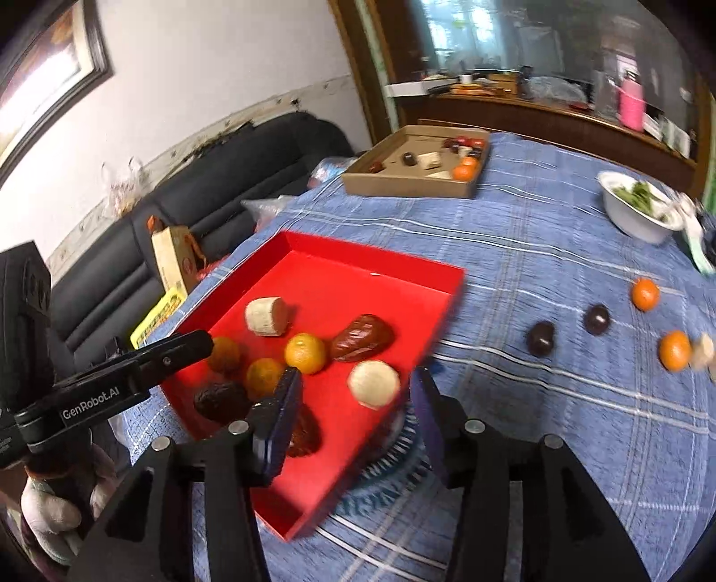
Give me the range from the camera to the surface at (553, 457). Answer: About 5 cm from the camera.
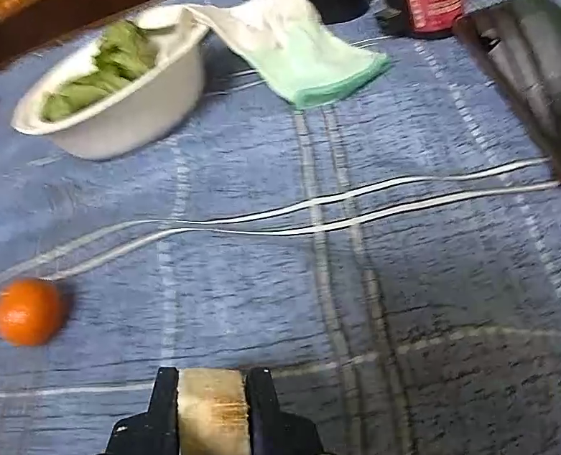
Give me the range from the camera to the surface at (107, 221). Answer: About 23 cm from the camera.
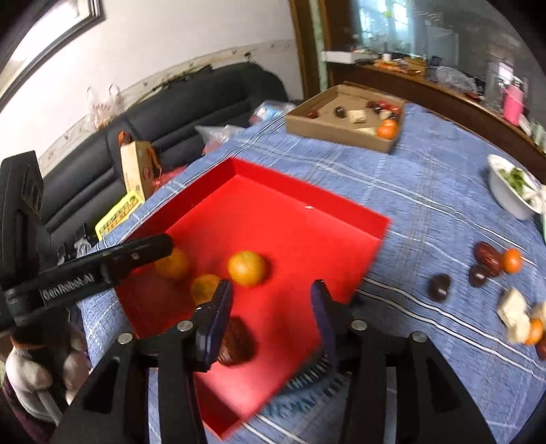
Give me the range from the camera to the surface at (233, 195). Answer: About 28 cm from the camera.
